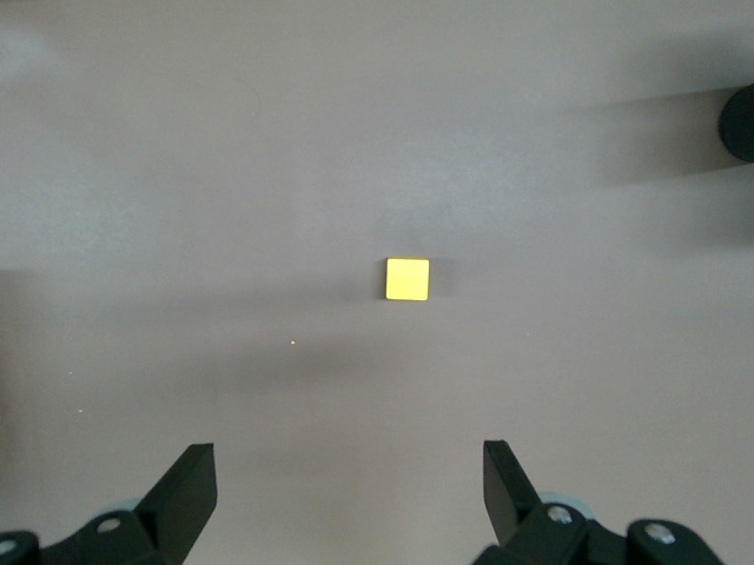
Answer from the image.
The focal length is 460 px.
To get the tool pointing straight at the yellow block, which way do I go and by how much, in cm? Positive means right and up.
4.8, 2.9
Forward distance along the approach axis, fingertips to the yellow block, in cm?
40.5
